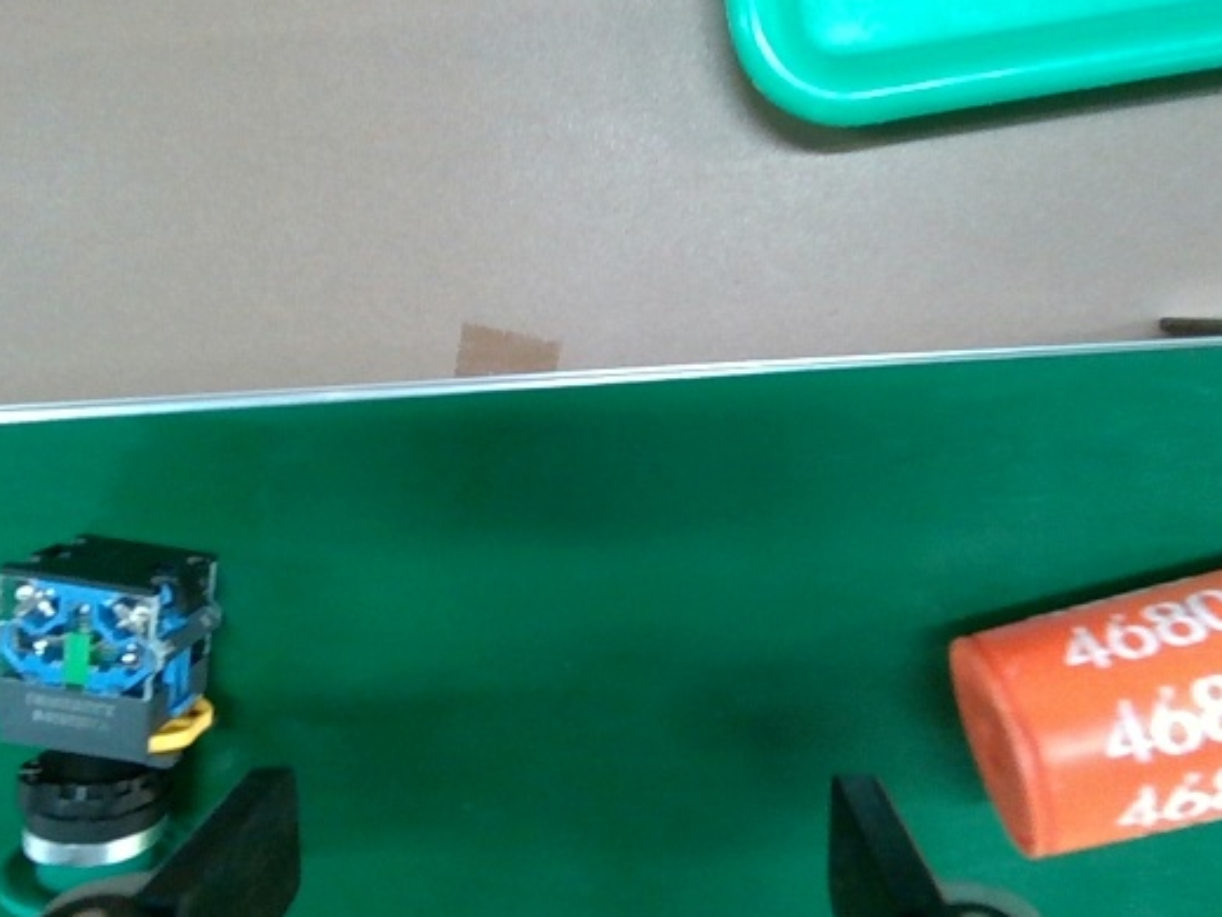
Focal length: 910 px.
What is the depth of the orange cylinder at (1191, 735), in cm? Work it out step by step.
True size ≈ 4.5 cm
Edge pixels: (1157, 587), (1211, 818)
Apparent size = √((1211 - 1157)² + (818 - 587)²) = 237 px
Distance from the camera = focal length × true size / apparent size = 910 × 4.5 / 237 = 17.3 cm
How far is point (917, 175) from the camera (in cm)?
25.1
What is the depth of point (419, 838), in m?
0.21
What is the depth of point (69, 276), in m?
0.27
